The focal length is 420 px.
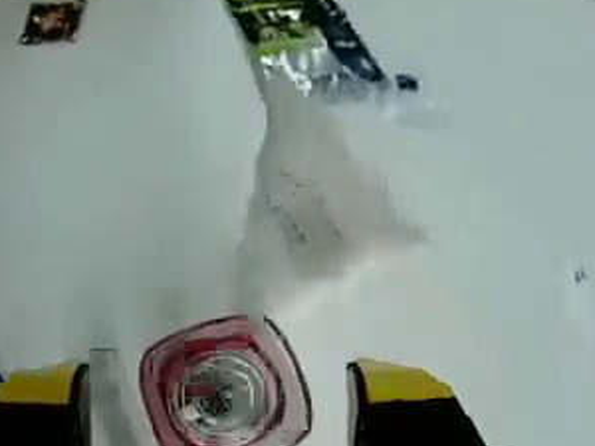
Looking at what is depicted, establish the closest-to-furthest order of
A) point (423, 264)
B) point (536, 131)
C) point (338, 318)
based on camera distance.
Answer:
point (338, 318) < point (423, 264) < point (536, 131)

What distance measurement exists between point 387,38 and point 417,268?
0.239 metres

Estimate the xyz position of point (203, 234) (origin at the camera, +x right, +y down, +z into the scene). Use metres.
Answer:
(-0.064, 0.008, 0.280)

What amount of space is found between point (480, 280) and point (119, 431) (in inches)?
10.69

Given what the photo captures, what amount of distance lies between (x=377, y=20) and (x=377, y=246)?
374 millimetres

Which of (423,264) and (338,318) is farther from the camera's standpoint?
(423,264)

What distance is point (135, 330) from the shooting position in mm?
246

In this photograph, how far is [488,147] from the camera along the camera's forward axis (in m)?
0.364

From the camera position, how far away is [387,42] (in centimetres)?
39.3

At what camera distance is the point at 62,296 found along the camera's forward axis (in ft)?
0.797

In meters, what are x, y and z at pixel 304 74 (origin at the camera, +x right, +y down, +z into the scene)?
(0.009, -0.129, 0.351)

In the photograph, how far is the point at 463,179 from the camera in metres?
0.343

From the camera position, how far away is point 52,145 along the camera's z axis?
0.281 meters

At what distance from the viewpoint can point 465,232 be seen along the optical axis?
322mm

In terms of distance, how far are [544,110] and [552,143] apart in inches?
1.83

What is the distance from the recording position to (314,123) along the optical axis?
4.20 inches

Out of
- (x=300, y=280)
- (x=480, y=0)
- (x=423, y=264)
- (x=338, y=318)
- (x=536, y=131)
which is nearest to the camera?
(x=300, y=280)

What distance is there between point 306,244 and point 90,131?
0.791 feet

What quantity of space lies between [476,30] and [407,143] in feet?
0.747

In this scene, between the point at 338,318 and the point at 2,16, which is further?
the point at 2,16

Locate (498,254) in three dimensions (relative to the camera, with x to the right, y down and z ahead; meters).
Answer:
(0.169, 0.029, 0.321)

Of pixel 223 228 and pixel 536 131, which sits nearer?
pixel 223 228

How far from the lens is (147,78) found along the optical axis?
322 mm
